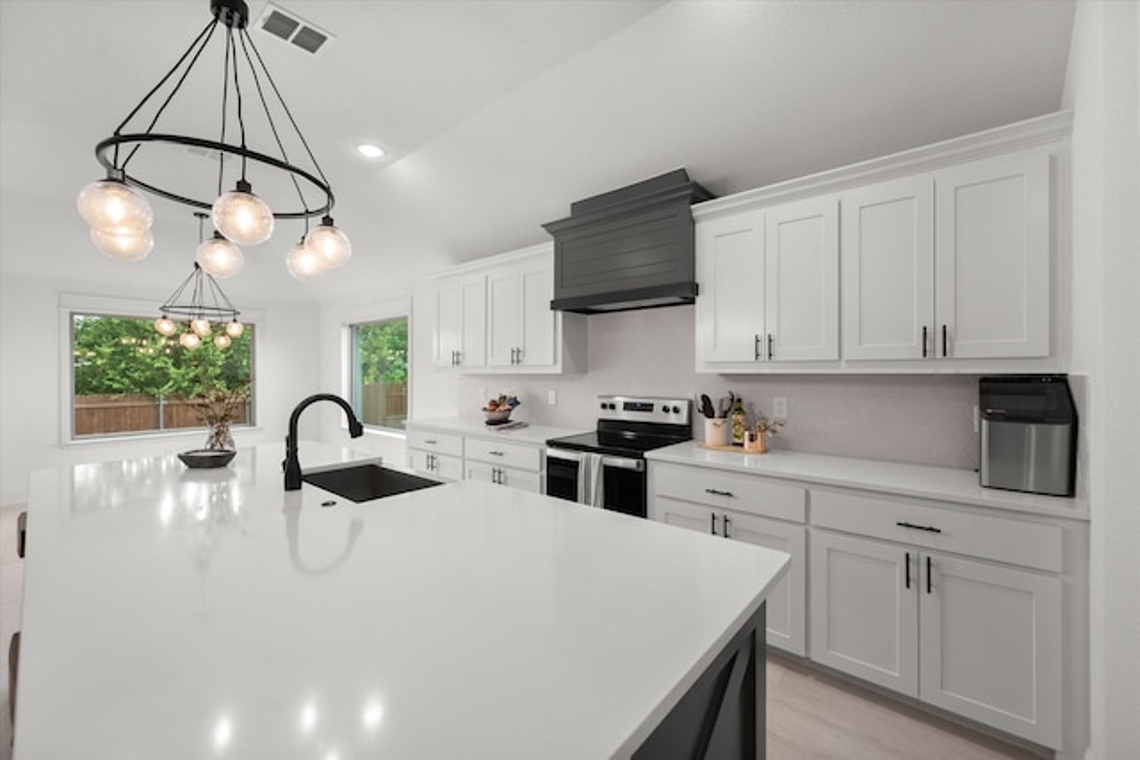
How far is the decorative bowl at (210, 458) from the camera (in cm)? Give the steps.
Opposite edges: (177, 456), (236, 456)
Actual size ≈ 27.4 cm
Size in the image = 236 - 177 = 59 px
Focal length ≈ 500 px
Distance = focal length · actual size / size in the image = 500 · 27.4 / 59 = 232.2 cm
